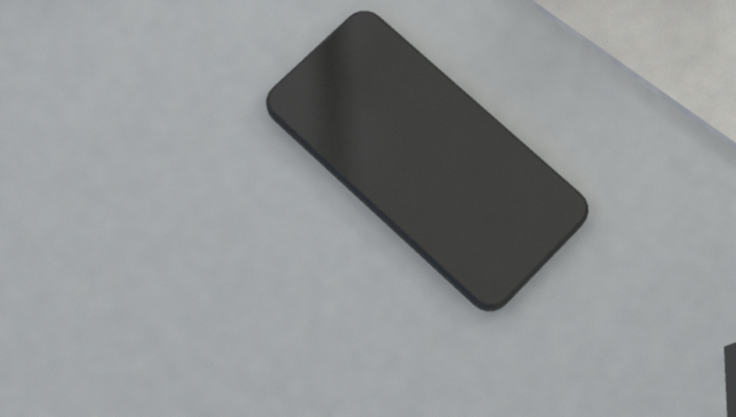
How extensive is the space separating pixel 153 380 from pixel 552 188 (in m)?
0.208

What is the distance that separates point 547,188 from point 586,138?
0.037m

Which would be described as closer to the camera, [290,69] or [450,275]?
[450,275]

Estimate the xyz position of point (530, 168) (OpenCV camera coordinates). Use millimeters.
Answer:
(78, -19, 644)

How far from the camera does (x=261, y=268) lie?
2.087 ft

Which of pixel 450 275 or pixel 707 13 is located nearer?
pixel 450 275

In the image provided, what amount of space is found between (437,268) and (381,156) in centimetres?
6.1

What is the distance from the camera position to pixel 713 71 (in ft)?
2.175

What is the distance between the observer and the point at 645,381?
621 millimetres

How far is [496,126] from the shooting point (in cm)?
65.1

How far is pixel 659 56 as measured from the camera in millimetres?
665

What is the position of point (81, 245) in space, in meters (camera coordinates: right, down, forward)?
(-0.136, 0.018, 0.639)

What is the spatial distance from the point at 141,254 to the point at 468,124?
0.168 metres

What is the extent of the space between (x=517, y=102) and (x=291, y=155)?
11.5cm

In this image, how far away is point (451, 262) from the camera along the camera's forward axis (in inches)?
24.77

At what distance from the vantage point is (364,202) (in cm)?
64.2

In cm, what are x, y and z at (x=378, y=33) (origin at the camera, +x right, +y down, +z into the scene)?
(0.5, -8.7, 66.6)

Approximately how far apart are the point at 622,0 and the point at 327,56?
0.151m

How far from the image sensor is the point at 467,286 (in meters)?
0.626

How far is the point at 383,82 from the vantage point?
658 mm
